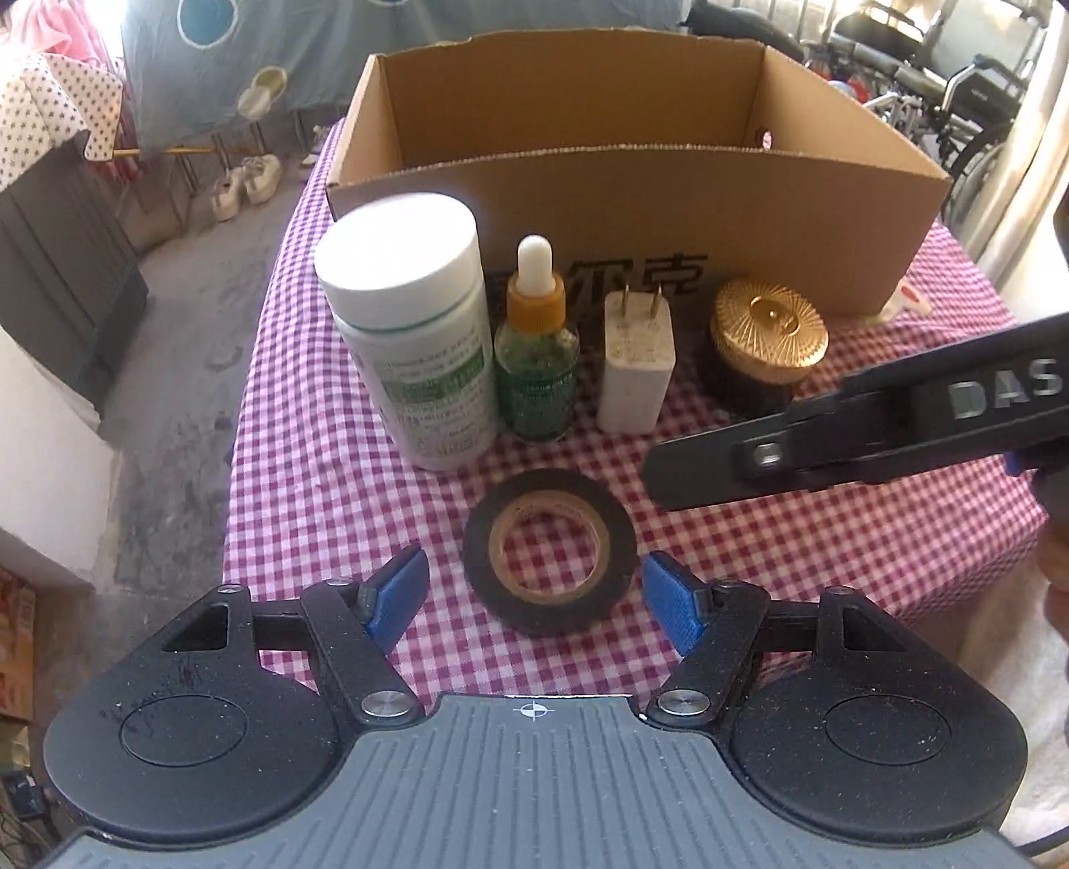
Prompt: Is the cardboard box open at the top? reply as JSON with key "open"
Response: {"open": true}

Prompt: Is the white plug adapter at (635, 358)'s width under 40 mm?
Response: yes

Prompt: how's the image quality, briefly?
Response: Daylit, a bit soft, bright at the edges

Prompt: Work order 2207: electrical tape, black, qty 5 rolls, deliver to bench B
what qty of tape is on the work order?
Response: 5 rolls

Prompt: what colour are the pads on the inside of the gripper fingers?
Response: The finger pads are blue.

